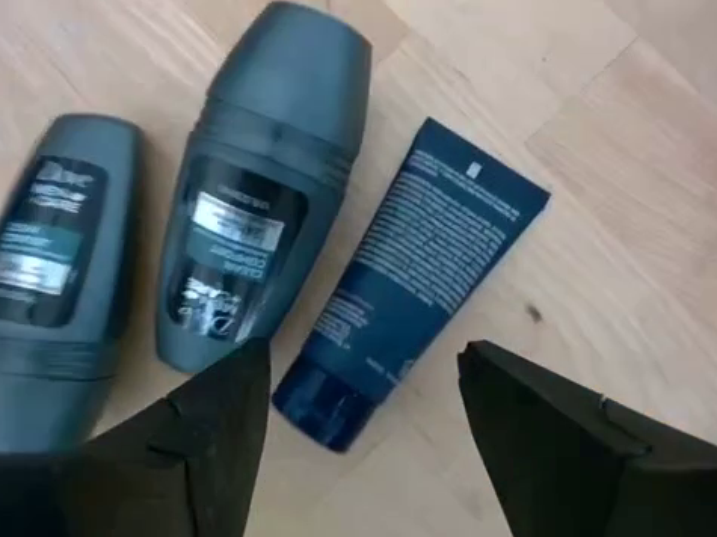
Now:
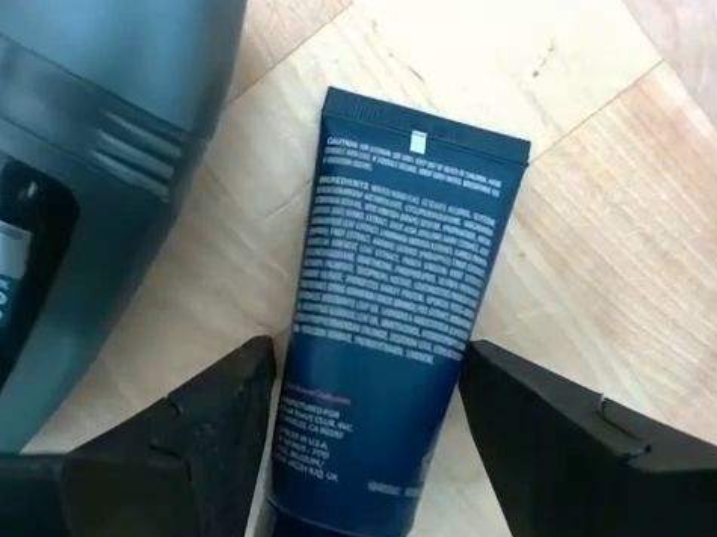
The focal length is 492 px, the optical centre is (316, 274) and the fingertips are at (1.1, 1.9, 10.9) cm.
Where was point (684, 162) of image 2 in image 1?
[665, 105]
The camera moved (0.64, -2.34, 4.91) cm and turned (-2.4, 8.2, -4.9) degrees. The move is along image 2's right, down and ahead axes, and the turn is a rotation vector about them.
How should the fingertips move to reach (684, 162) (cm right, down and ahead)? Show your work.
Match in image 1: (665, 105)
Lens distortion: small
With the camera's turn undone = (665, 105) rotated by (2.4, -8.2, 4.9) degrees = (585, 123)
Parallax in x = 585 − 684 = -99 px
Pixels from centre = 585 − 316 = 269 px
Depth = (focal length × move right − pixels from centre × move ahead) ÷ parallax = (492 × 0.64 − 269 × 4.91) ÷ (-99) = (314.88 − 1320.79) ÷ (-99) = -1005.91 ÷ (-99) = 10.2 cm
Right of the camera = (x − centre x) × depth ÷ focal length = (684 − 316) × 10.2 ÷ 492 = 7.6 cm
Down from the camera = (y − centre y) × depth ÷ focal length = (162 − 274) × 10.2 ÷ 492 = -2.3 cm
From the fingertips = (right, down, depth) − fingertips = (7.6, -2.3, 10.2) − (1.1, 1.9, 10.9) = (6.5, -4.2, -0.7) cm
Would closing now pinch that exact spot? no
